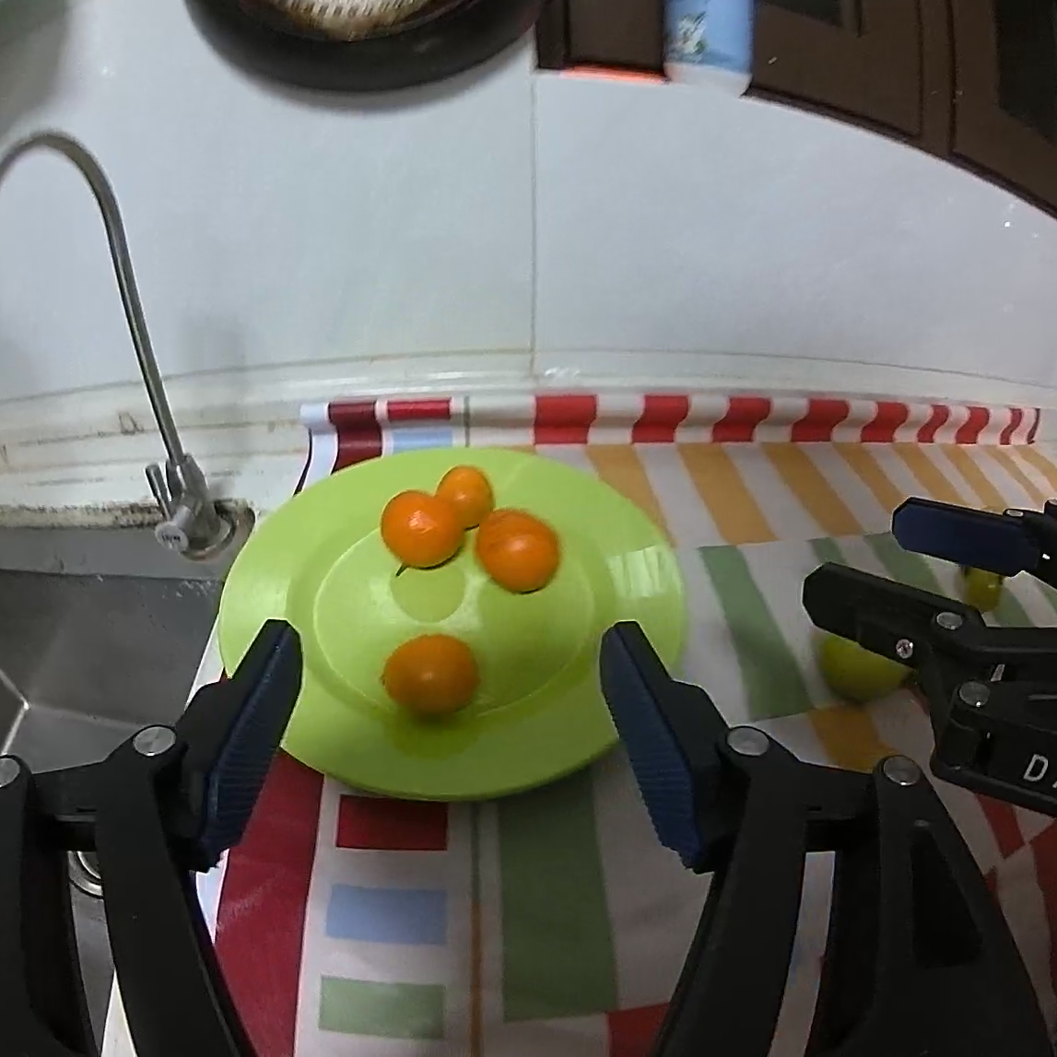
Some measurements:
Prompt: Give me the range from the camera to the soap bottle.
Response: about 24.4 cm

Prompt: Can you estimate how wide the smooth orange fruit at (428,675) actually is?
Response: about 3.7 cm

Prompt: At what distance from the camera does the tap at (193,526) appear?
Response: about 31.0 cm

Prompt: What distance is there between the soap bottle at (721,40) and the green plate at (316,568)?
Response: about 40.6 cm

